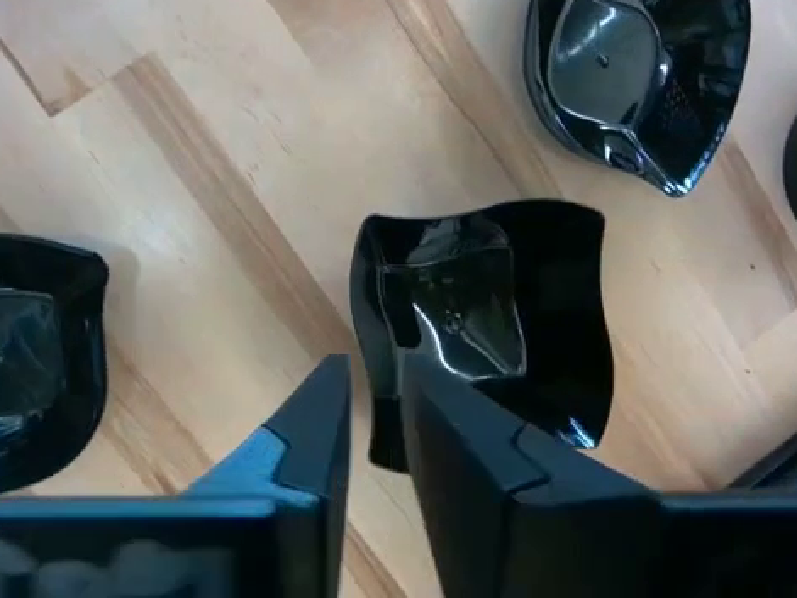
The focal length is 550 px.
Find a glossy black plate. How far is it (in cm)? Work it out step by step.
Position in the image: (636, 49)
Edges: (529, 92), (738, 92)
Apparent size = 738 - 529 = 209 px
Real size ~ 7.4 cm
Depth = focal length * real size / apparent size = 550 * 7.4 / 209 = 19.5 cm
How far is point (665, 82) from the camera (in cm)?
19.2
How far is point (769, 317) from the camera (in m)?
0.232
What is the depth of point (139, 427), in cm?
20.5
